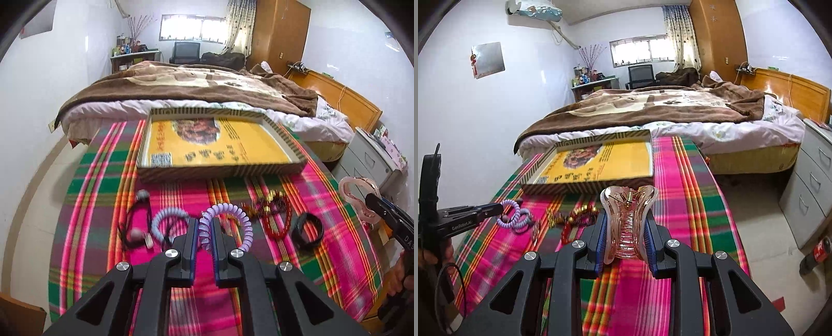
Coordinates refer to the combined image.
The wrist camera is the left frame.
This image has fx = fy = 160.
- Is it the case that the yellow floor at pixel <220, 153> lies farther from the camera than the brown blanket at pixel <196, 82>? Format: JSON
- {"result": false}
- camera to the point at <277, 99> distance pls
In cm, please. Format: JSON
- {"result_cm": 94.6}
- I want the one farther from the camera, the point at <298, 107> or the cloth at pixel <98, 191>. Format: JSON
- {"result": "point at <298, 107>"}
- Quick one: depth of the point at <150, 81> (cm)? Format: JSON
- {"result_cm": 77.5}
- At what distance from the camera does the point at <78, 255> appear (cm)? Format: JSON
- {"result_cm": 14.0}
